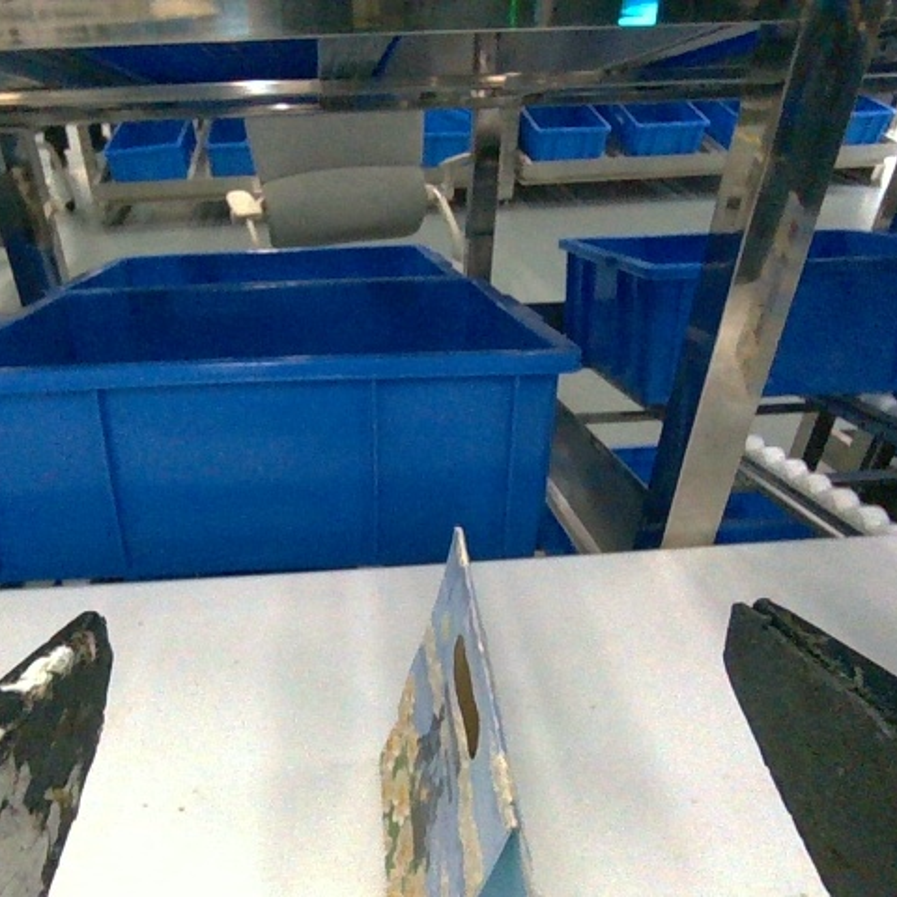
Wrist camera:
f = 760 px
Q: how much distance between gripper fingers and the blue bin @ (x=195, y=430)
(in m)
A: It measures 0.442 meters.
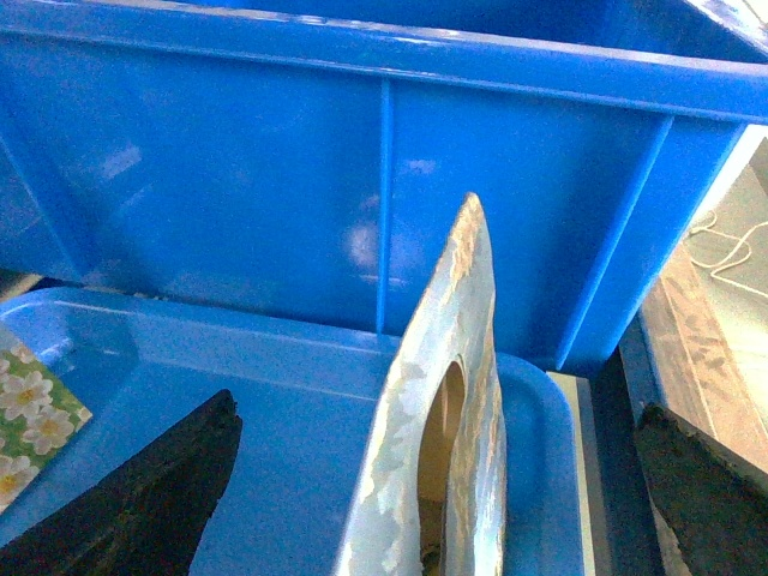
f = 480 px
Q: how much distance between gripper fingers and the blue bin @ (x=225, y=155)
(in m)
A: It measures 0.158 meters.
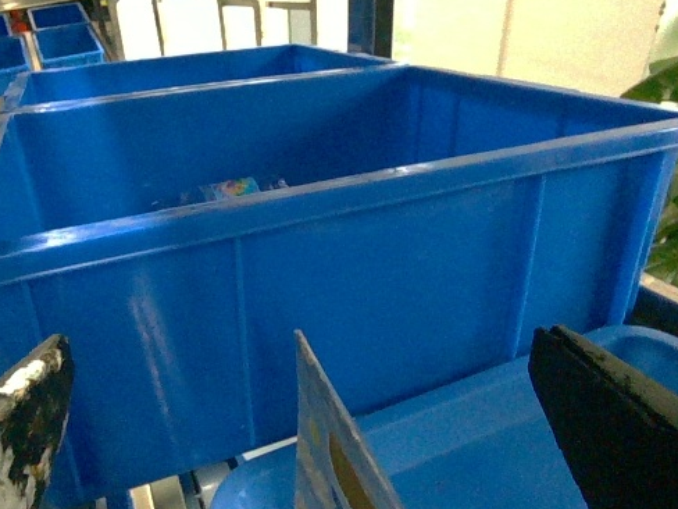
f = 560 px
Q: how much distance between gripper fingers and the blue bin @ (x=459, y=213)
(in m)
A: It measures 0.246 meters.
